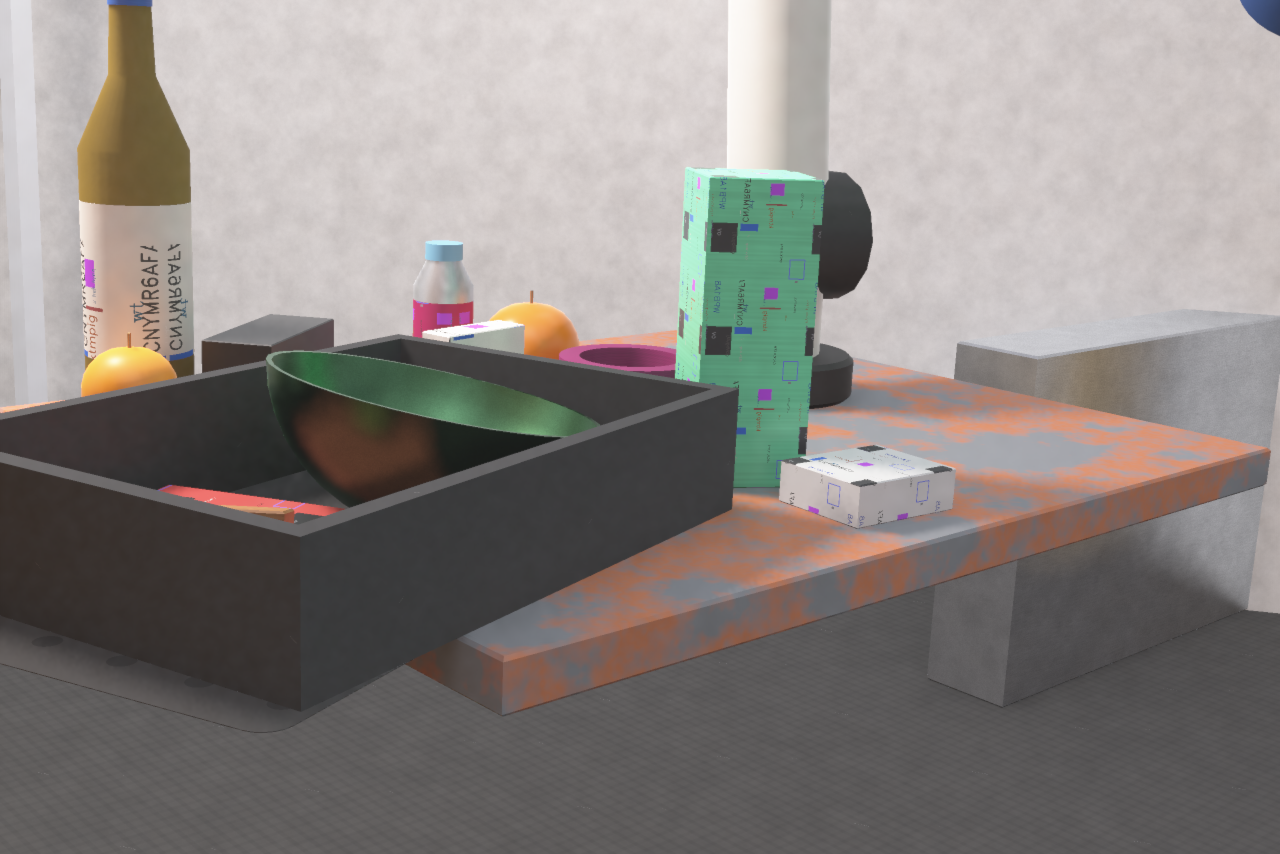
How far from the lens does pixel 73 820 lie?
7.183 feet

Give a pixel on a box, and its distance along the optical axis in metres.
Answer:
[752,305], 0.999 metres

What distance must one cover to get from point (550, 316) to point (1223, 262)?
7.362ft

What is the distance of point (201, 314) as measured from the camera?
3566 millimetres

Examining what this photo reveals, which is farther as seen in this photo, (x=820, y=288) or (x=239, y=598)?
(x=820, y=288)

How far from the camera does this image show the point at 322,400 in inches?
32.17

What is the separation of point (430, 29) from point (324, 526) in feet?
9.27

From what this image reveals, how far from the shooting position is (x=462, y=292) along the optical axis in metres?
1.28

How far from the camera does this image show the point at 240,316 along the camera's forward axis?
11.645 feet

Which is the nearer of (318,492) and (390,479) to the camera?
(390,479)

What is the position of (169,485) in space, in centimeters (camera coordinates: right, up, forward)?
(-25.8, -3.2, 88.1)

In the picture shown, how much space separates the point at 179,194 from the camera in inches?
44.36

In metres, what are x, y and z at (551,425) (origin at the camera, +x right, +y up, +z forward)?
(-0.053, 0.001, 0.960)

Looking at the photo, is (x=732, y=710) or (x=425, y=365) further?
(x=732, y=710)

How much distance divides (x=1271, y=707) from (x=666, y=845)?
3.935 ft

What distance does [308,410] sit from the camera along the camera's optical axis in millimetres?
825

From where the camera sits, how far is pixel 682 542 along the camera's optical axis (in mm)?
909

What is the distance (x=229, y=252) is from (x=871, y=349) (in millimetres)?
1410
